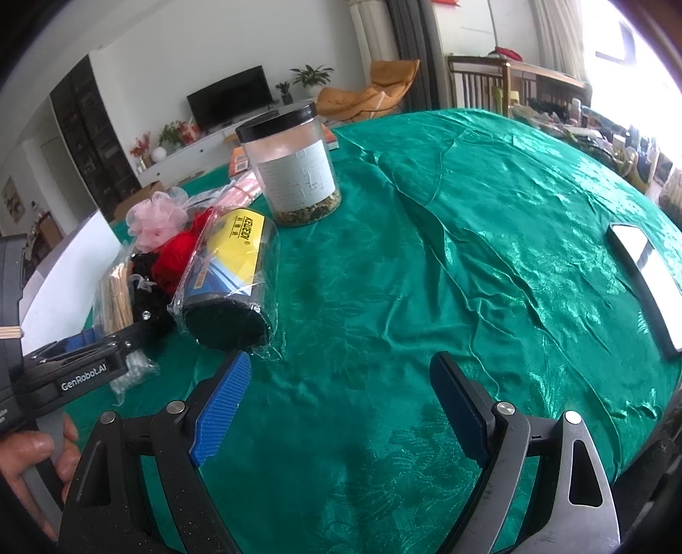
what depth is the point at column 481, row 151 at
A rough figure will do. Answer: 326 mm
Find out if the glossy emerald tablecloth at column 469, row 256 is farther than 300 mm from the camera
Reply YES or NO. Answer: NO
At which pixel can you see a frosted jar, and how far away, in mm? Answer: column 294, row 171, 230 mm
